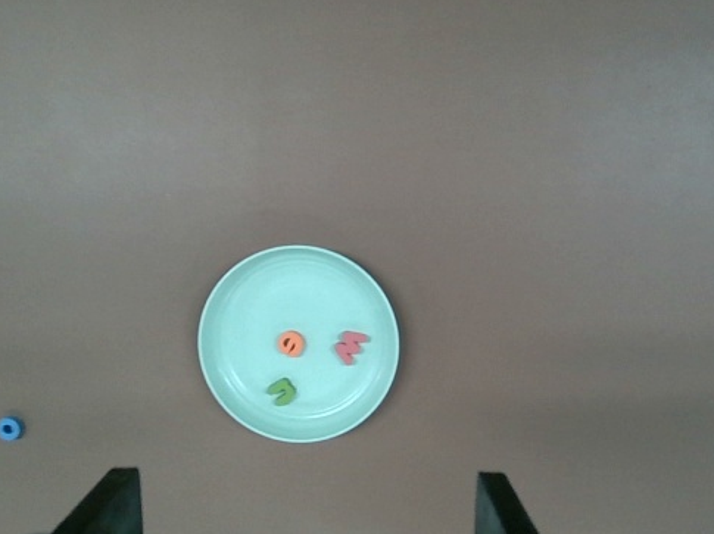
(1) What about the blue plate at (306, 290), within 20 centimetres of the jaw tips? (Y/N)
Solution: N.
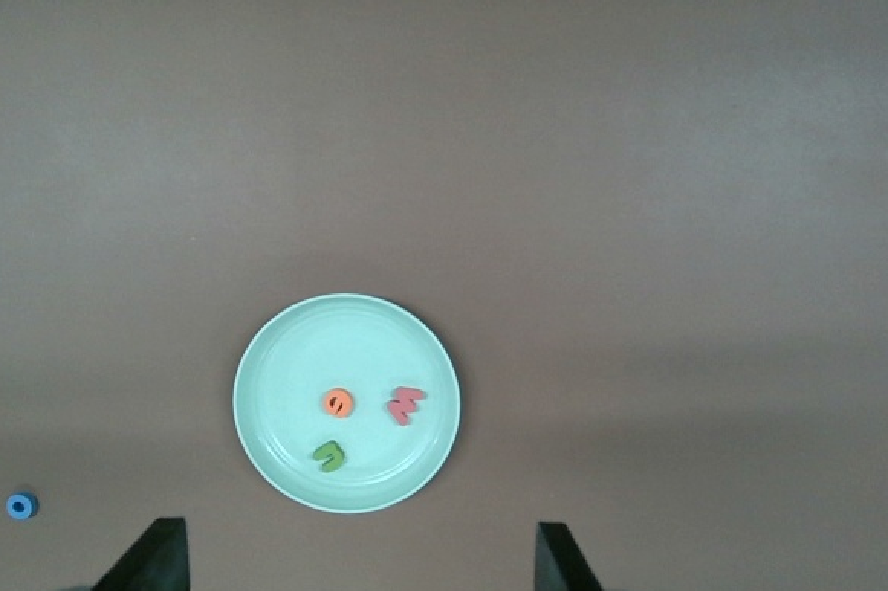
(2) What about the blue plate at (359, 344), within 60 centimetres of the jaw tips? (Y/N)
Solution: Y.
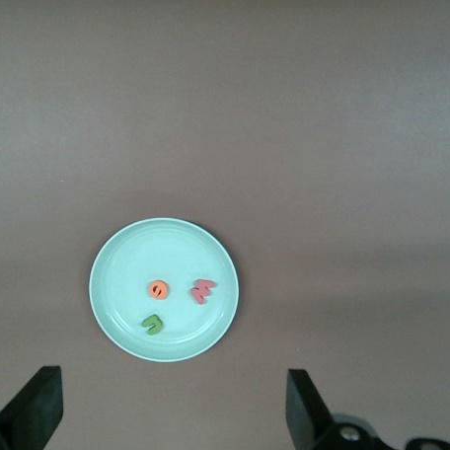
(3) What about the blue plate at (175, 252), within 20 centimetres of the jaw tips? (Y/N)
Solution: N.
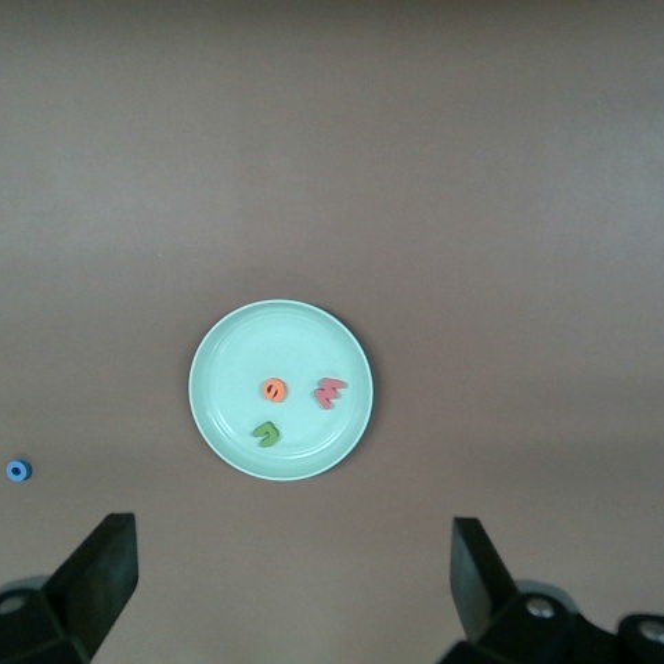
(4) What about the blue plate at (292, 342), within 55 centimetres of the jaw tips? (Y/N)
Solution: Y.
